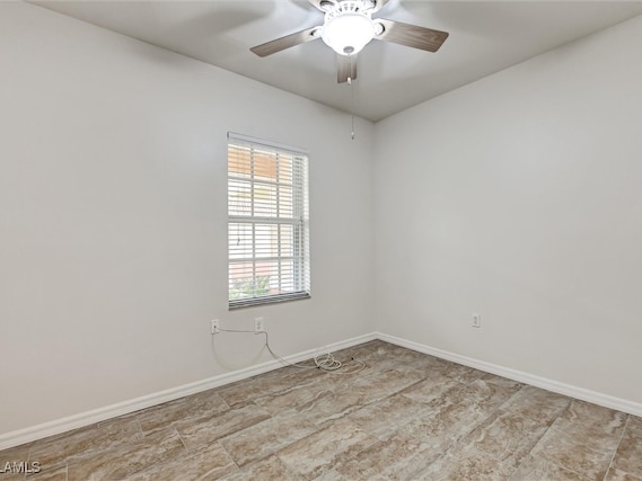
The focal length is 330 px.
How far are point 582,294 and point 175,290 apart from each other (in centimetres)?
297

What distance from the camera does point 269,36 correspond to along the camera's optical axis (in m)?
2.33

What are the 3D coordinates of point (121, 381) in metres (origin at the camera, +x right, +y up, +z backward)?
(-1.35, -0.95, -2.25)

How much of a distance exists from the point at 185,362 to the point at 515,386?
256 cm

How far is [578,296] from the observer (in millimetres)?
2389

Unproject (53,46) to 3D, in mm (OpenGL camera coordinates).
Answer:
(-1638, 1189, -2045)

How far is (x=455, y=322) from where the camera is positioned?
314 cm

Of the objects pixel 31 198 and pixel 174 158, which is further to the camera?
pixel 174 158

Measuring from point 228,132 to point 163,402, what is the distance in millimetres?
2131

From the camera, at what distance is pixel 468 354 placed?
3036 mm

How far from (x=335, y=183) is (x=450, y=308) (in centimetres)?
170

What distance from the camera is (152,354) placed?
238 cm

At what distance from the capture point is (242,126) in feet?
9.32

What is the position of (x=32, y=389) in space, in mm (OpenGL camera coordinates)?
(-1698, -875, -1965)

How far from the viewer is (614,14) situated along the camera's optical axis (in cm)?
210

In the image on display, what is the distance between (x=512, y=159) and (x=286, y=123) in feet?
6.58

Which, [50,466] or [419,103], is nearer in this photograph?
[50,466]

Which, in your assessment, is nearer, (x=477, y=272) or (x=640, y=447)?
(x=640, y=447)

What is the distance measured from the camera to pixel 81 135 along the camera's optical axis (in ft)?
6.96

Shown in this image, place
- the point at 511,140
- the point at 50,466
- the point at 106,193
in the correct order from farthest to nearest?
1. the point at 511,140
2. the point at 106,193
3. the point at 50,466

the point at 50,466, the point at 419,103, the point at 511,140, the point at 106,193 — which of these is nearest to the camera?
the point at 50,466

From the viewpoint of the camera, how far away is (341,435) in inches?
77.9

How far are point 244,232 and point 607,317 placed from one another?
109 inches
